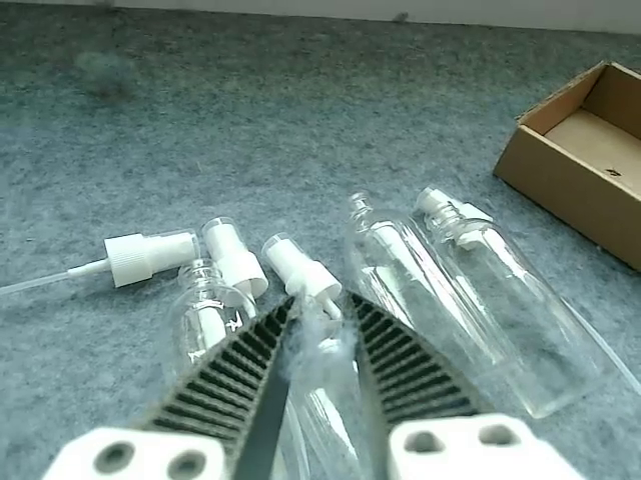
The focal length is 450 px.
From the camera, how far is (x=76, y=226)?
0.775 feet

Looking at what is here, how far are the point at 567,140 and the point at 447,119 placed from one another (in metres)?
0.095

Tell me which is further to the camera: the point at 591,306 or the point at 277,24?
the point at 277,24

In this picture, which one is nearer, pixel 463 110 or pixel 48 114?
pixel 48 114

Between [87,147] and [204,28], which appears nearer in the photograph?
[87,147]

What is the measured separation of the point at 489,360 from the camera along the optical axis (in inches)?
8.73

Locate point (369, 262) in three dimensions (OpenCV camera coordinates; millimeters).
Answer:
(27, 14, 247)

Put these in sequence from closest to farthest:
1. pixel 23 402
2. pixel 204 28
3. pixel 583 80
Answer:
pixel 23 402 → pixel 583 80 → pixel 204 28

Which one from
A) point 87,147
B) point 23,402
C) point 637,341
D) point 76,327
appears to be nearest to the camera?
point 23,402

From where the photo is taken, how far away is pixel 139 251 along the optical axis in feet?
0.690

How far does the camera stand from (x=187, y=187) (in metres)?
0.265

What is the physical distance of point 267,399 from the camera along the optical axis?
0.099 metres

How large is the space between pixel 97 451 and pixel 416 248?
0.561ft

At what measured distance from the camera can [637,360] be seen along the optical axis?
23.4cm

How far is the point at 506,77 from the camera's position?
408 millimetres

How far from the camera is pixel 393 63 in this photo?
0.394 meters

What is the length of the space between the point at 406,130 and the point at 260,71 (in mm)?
123

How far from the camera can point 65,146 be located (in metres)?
0.272

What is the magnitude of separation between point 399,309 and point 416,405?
14.3 cm

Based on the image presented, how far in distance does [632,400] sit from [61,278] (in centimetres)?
27.5

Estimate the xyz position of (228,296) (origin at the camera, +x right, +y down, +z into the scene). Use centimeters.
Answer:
(-4.0, 2.6, 19.8)

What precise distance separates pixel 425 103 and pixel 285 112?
116mm

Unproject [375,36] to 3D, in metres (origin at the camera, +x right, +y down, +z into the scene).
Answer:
(0.050, -0.186, 0.418)
